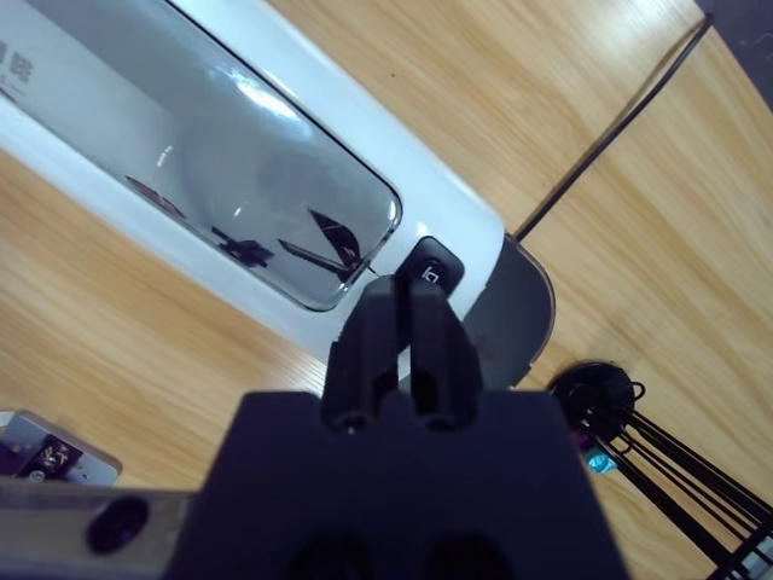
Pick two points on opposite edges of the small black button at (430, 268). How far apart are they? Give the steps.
Physical span: about 2.0 cm
Edge pixels: (409, 253), (454, 286)
Span in the image = sqrt((454 - 409)^2 + (286 - 253)^2) = 56 px
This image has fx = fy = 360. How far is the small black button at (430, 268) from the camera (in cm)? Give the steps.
Distance from the camera = focal length * physical span / span in the image = 360 * 2.0 / 56 = 12.9 cm
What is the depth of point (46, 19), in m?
0.09
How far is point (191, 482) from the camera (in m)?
0.37
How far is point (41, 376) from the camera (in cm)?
32.4
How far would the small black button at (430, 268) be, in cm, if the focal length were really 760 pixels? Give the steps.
Distance from the camera = focal length * physical span / span in the image = 760 * 2.0 / 56 = 27.1 cm
